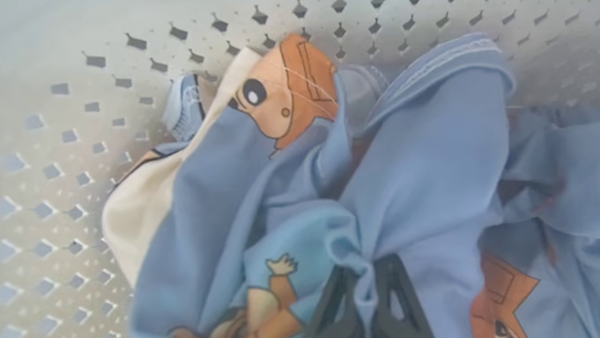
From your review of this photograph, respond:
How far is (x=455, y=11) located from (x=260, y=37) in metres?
0.066

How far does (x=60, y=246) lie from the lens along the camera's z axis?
0.525ft

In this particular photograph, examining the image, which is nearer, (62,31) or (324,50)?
(62,31)

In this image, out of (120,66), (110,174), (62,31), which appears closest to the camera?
(62,31)

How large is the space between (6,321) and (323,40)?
13.2 cm

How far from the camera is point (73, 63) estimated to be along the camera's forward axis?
5.60 inches

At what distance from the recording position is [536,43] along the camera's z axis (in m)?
0.155

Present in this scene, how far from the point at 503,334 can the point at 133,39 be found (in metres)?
0.173

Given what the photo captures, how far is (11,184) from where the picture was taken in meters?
0.145

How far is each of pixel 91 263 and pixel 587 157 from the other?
175 millimetres

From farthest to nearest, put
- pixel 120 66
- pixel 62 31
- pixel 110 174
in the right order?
pixel 110 174 → pixel 120 66 → pixel 62 31

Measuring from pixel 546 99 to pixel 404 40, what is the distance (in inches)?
2.79

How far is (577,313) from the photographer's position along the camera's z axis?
0.135 metres

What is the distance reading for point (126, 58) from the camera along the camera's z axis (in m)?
0.149

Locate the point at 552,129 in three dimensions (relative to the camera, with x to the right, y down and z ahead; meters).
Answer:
(0.091, -0.015, 0.146)

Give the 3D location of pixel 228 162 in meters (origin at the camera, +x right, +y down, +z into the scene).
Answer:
(-0.022, -0.001, 0.148)

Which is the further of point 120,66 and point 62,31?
point 120,66

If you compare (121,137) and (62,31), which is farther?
(121,137)

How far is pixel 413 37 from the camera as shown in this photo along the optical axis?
0.157 metres

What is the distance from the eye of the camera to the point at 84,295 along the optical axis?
0.538 feet

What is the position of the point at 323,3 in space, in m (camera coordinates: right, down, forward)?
(0.008, -0.051, 0.140)

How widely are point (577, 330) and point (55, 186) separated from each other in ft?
0.611

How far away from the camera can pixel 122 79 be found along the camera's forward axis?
0.156 metres
